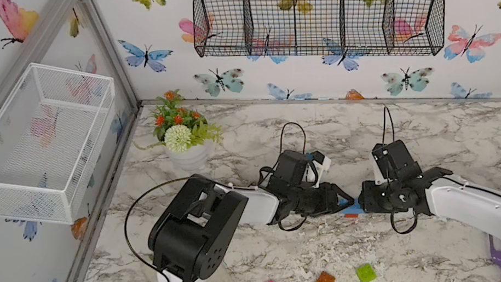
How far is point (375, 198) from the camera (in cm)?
86.0
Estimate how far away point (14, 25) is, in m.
0.81
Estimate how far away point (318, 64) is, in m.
1.18
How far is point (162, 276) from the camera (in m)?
0.58
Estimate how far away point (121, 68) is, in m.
1.15
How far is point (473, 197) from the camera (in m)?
0.60
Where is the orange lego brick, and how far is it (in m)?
(324, 281), 0.875 m
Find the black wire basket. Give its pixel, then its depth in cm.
(316, 9), 99.1 cm
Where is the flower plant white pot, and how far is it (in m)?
(185, 134), 0.939 m
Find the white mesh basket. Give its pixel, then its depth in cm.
(47, 136), 89.4 cm
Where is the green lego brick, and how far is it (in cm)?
(366, 274), 89.1 cm
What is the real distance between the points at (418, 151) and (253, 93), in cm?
51.3
